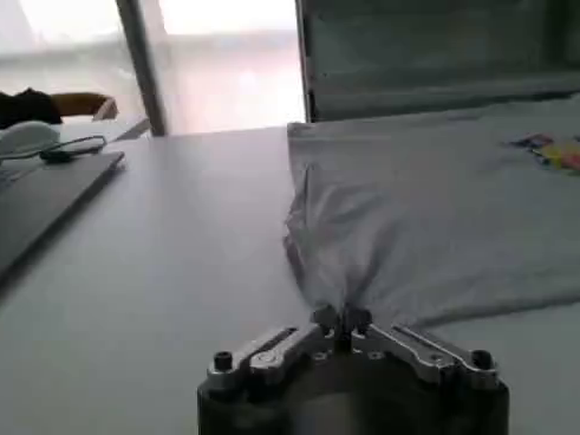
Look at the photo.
[INFO] the grey cloth located at [470, 225] distance to camera: 29.4cm
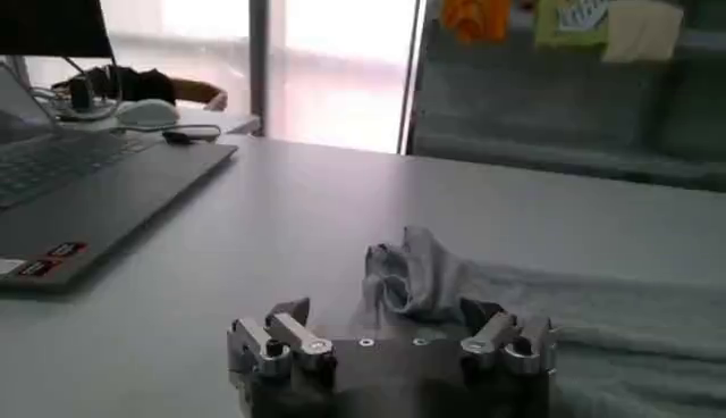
[INFO] the shirt located at [414, 276] distance to camera: 25.9cm
